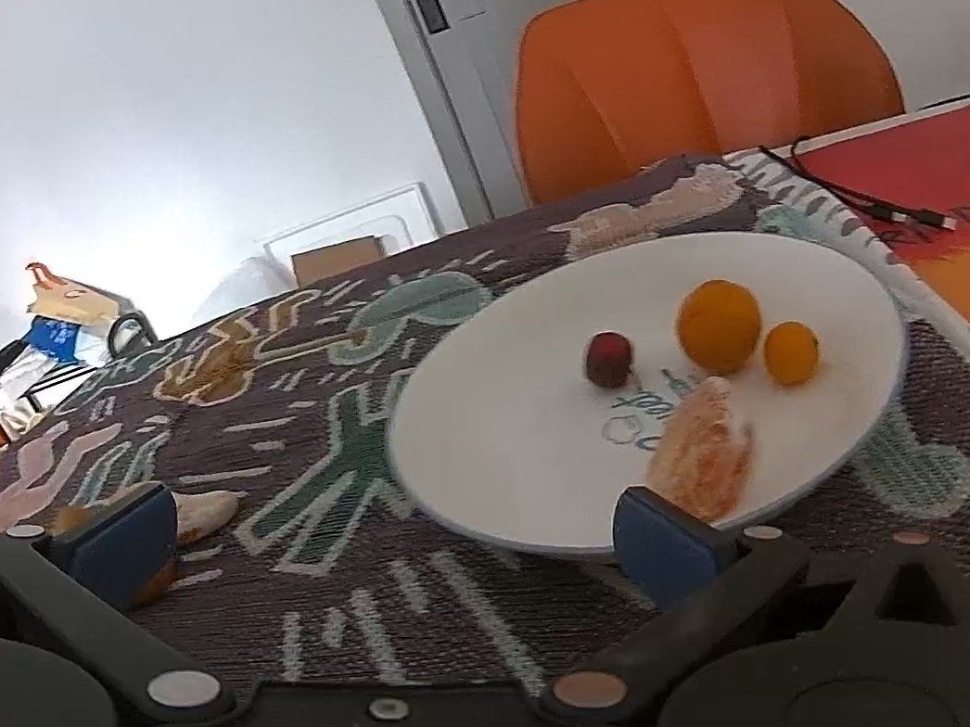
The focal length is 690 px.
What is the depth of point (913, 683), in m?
0.046
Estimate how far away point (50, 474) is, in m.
0.479
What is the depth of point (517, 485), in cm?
25.2
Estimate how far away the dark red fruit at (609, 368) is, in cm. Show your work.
True span ≈ 2.6 cm
Opposite edges: (609, 331), (609, 389)
Span in pixels = 389 - 331 = 58 px
Depth = focal length · true span / span in pixels = 690 · 2.6 / 58 = 30.9 cm
